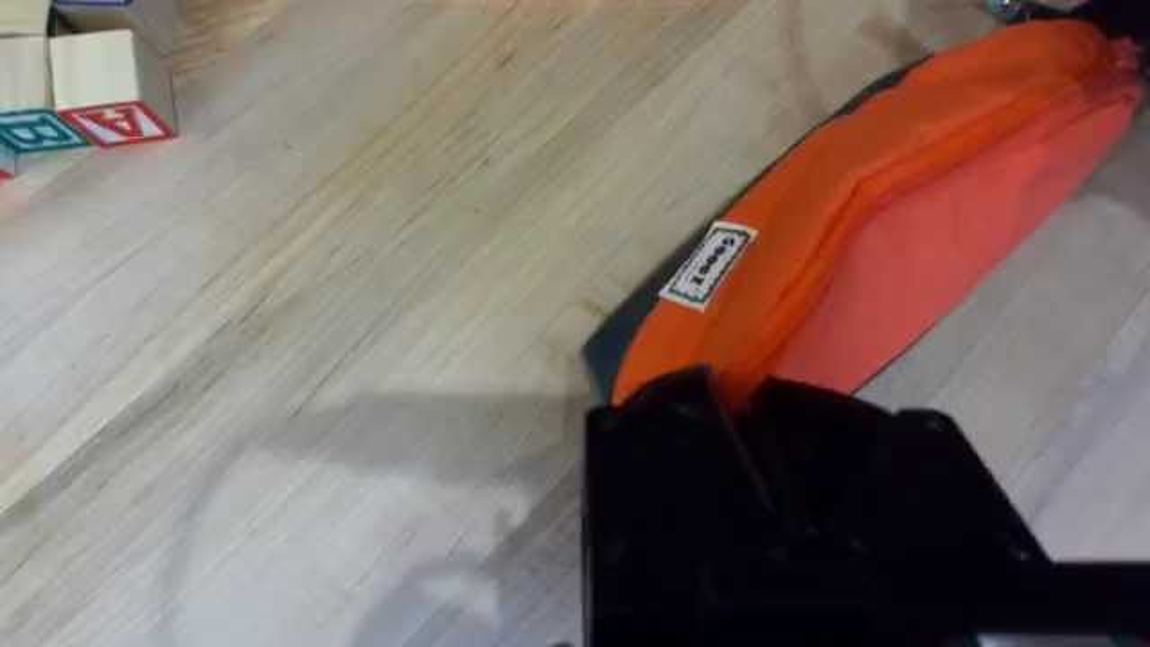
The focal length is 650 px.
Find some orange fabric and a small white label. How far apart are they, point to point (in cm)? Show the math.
Orange fabric: pixel (917, 187), depth ≈ 20.9 cm
Small white label: pixel (692, 286), depth ≈ 23.3 cm
Offset in the image plane ≈ 7.4 cm
Depth offset = 23.3 - 20.9 = 2.4 cm
Straight-line distance = √(offset in the image plane² + depth offset²) = √(7.4² + 2.4²) = 7.8 cm
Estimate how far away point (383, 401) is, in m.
0.257
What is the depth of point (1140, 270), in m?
0.304
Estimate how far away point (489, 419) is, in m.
0.260
